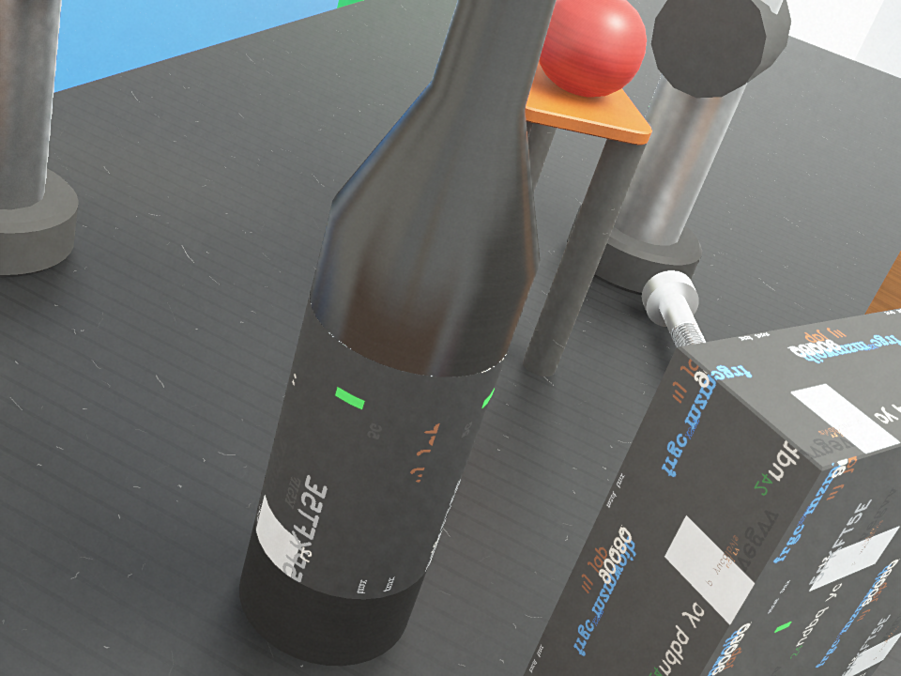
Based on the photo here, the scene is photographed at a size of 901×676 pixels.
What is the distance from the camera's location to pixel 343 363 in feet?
1.214

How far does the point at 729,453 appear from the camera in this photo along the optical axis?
0.330 metres

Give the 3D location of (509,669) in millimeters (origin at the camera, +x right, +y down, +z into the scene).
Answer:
(26, 144, 467)

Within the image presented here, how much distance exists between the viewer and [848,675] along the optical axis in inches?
18.13

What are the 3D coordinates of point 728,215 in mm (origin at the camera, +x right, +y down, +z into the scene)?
(260, -114, 1003)

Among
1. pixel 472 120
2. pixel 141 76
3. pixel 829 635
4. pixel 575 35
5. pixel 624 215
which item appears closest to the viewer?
pixel 472 120

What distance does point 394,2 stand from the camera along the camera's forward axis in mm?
1289

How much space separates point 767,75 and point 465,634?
1.220 m

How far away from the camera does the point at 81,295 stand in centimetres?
61.1

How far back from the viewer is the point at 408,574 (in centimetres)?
42.8

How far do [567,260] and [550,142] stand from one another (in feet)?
0.472

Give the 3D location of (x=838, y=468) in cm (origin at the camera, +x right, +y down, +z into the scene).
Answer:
(11.2, 3.8, 31.0)

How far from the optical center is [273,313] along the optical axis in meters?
0.650

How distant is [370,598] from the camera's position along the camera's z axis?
42.4cm

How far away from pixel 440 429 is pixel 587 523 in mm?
209

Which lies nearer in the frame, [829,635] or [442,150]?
[442,150]

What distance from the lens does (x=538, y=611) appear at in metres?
0.501

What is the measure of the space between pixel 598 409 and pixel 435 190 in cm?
34.6

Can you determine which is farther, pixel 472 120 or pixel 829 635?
pixel 829 635

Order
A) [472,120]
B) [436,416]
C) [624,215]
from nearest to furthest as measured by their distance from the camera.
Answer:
[472,120], [436,416], [624,215]

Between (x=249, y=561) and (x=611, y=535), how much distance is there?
0.159m

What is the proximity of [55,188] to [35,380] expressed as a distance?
5.75 inches
